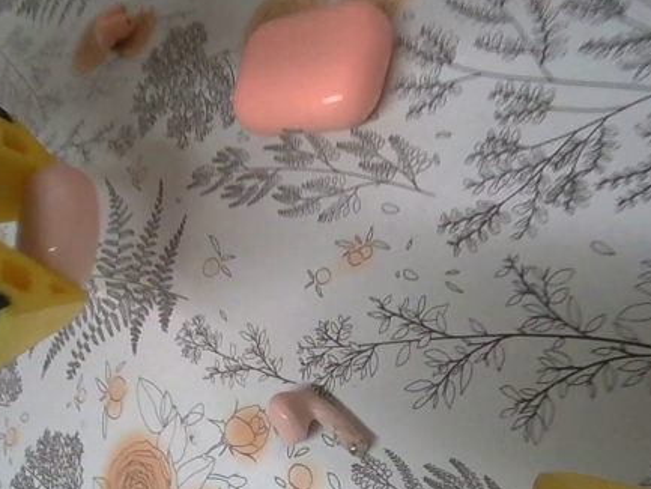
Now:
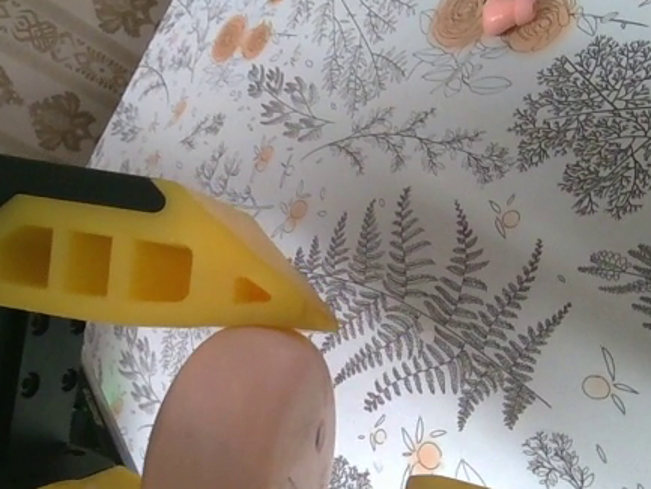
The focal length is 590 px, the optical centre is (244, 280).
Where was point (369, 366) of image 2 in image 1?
[65, 341]
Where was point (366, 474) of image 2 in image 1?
[76, 435]
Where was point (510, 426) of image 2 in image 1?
[165, 330]
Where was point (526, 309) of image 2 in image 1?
[161, 234]
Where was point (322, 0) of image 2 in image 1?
[0, 73]
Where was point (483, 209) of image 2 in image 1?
[123, 176]
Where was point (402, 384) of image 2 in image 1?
[90, 341]
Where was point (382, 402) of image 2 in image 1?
[79, 365]
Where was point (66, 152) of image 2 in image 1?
out of view
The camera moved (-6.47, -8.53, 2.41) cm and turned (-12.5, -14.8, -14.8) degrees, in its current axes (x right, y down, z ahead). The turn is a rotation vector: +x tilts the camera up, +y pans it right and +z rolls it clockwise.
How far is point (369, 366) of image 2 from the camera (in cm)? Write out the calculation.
In image 1: (65, 341)
Lens distortion: small
Corrected for the turn = (65, 341) rotated by (12.5, 14.8, 14.8) degrees = (228, 186)
Disparity in y = 186 - 366 = -180 px
Pixels from centre = 186 - 280 = -94 px
Depth = (focal length × move down - pixels from centre × move ahead) / disparity = (590 × (-8.53) - (-94) × 2.41) / (-180) = (-5032.7 - (-226.54)) / (-180) = -4806.16 / (-180) = 26.7 cm
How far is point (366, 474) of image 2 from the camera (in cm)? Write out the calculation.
In image 1: (76, 435)
Lens distortion: small
Corrected for the turn = (76, 435) rotated by (12.5, 14.8, 14.8) degrees = (219, 274)
Disparity in y = 274 - 474 = -200 px
Pixels from centre = 274 - 280 = -6 px
Depth = (focal length × move down - pixels from centre × move ahead) / disparity = (590 × (-8.53) - (-6) × 2.41) / (-200) = (-5032.7 - (-14.46)) / (-200) = -5018.24 / (-200) = 25.1 cm
